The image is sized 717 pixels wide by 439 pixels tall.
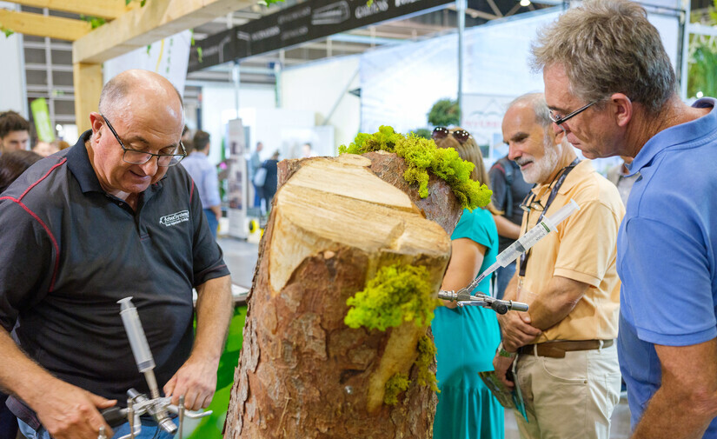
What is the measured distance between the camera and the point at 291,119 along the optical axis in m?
12.2

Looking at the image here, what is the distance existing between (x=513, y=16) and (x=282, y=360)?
16.6 feet

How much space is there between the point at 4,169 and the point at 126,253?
164 cm

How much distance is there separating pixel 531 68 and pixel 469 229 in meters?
0.81

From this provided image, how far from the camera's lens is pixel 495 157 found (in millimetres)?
5211

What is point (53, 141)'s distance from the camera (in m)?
6.49

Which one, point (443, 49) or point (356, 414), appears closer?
point (356, 414)

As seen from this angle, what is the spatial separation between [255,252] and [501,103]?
510cm

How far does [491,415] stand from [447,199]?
4.08 feet

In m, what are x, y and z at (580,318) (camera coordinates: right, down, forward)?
(0.78, 0.35, 1.92)

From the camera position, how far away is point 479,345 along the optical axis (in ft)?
7.43

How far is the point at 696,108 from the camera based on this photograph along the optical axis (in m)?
1.28

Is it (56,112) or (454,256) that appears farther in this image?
(56,112)

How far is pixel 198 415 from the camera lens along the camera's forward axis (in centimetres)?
117

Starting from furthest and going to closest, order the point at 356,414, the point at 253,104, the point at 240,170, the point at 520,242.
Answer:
the point at 253,104 → the point at 240,170 → the point at 520,242 → the point at 356,414

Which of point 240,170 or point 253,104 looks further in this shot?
point 253,104

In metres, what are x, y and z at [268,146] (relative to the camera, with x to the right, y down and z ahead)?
(-1.98, -1.60, 11.96)

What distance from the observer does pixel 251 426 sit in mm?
1125

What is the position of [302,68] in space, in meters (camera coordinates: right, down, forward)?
(-1.34, -3.63, 13.12)

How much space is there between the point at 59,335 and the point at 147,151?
587 mm

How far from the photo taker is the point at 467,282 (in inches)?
84.0

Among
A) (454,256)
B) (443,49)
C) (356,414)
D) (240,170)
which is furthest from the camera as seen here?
(240,170)

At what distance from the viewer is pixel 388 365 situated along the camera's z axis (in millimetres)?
1027
